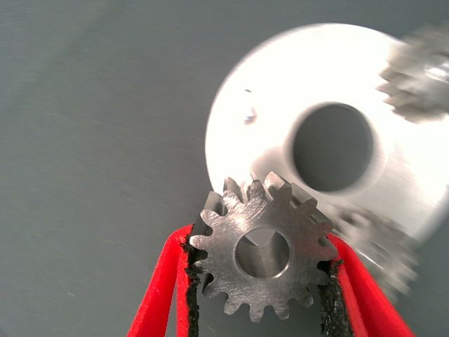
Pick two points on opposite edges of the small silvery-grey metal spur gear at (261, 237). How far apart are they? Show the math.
Real size ≈ 3.6 cm
Endpoints: (254, 180), (270, 304)
Size in pixels = sqrt((270 - 254)^2 + (304 - 180)^2) = 125 px
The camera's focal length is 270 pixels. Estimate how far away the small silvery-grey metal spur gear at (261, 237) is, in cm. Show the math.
Distance from the camera = focal length * real size / size in pixels = 270 * 3.6 / 125 = 7.8 cm
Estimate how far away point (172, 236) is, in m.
0.084
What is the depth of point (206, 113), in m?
0.155
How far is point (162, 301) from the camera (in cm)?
6.6
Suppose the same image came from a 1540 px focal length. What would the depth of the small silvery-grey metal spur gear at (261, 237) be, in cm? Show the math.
Distance from the camera = focal length * real size / size in pixels = 1540 * 3.6 / 125 = 44.4 cm
